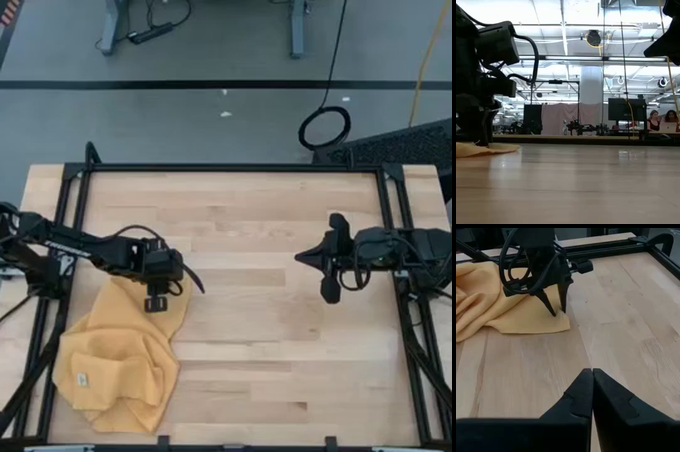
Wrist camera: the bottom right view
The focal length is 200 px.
Q1. Lateral offset, tool tip to the towel at (x=467, y=302)?
A1. Left by 24.1 centimeters

Q2. how much further does the gripper need to advance to be level with the towel at (x=467, y=302)
A2. 33.8 centimeters

